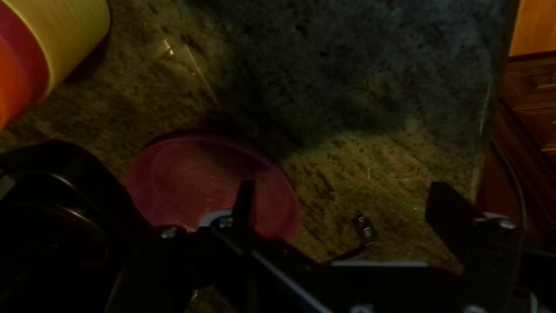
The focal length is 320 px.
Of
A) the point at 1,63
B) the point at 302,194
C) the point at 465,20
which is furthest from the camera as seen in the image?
the point at 302,194

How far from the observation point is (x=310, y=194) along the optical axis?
0.342 m

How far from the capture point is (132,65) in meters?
0.270

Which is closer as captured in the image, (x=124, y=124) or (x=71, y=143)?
(x=124, y=124)

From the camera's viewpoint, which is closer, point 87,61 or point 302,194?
point 87,61

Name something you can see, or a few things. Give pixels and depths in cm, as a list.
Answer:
- purple plate (191, 174): 34.3 cm

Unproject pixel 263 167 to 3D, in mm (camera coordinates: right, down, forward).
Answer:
(-17, 9, 314)

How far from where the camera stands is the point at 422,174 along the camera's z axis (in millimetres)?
300

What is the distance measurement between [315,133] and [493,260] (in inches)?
8.19

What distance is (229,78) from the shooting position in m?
0.265

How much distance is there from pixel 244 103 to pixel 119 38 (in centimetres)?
11.2

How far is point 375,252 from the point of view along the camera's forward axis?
39.1 centimetres

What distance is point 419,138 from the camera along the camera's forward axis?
0.906 feet

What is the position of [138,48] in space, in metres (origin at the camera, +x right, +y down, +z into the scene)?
(-0.115, -0.089, 0.259)

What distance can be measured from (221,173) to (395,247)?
0.725 feet

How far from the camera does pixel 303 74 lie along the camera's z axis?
25.4cm

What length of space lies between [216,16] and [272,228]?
246mm

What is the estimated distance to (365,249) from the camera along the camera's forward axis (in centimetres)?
38.7
